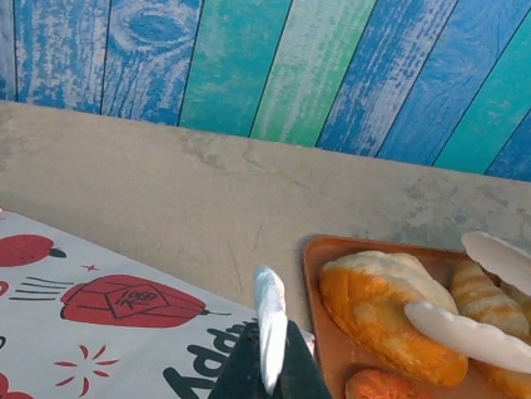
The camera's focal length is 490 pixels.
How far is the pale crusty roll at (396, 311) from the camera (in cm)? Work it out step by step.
Real span ≈ 14.2 cm
Edges: (344, 258), (462, 377)
Span in pixels = √((462 - 344)² + (377 - 258)²) = 168 px
Depth = focal length × real span / span in pixels = 490 × 14.2 / 168 = 41.4 cm
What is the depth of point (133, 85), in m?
0.582
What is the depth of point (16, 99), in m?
0.572
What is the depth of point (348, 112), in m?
0.649
